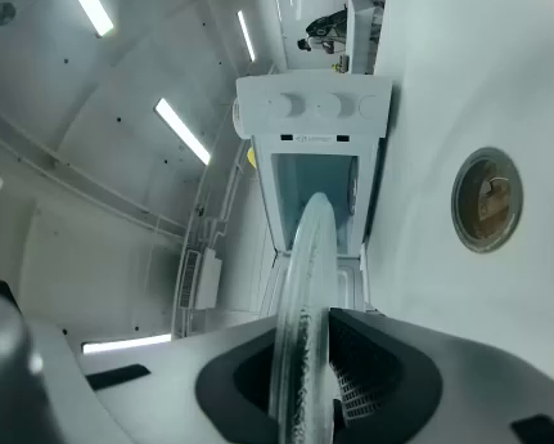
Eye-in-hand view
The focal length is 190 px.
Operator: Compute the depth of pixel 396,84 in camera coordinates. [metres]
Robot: 0.237 metres
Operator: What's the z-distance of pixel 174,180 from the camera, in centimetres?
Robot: 355.8 centimetres
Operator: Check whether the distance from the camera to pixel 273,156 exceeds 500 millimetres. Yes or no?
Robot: No
